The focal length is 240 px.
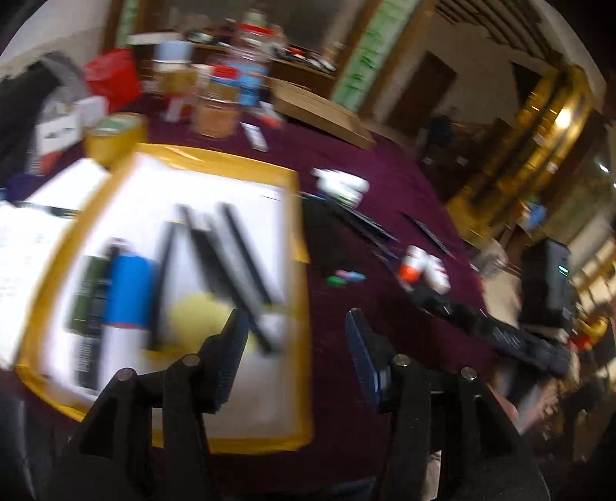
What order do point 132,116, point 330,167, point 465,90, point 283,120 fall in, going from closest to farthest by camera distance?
point 132,116, point 330,167, point 283,120, point 465,90

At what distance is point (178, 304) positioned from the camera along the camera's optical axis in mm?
166

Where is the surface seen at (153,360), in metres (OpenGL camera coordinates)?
(-0.114, -0.085, -0.150)

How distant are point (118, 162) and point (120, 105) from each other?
86.1 centimetres

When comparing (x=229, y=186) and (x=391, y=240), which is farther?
(x=391, y=240)

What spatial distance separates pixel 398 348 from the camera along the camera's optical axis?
257mm

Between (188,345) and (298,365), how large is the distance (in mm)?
83

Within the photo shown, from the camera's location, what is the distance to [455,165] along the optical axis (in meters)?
2.885

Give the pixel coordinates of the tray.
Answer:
[304, 247]

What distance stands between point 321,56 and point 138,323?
4.708 ft

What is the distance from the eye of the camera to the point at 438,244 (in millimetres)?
433

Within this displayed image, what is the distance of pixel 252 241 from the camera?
0.265 m

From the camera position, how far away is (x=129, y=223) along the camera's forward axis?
215mm

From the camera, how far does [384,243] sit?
373mm

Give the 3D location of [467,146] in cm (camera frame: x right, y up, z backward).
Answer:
(259.3, 161.8, -264.2)

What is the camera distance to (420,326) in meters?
0.293

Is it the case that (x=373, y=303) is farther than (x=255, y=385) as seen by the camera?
Yes

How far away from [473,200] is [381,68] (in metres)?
1.569
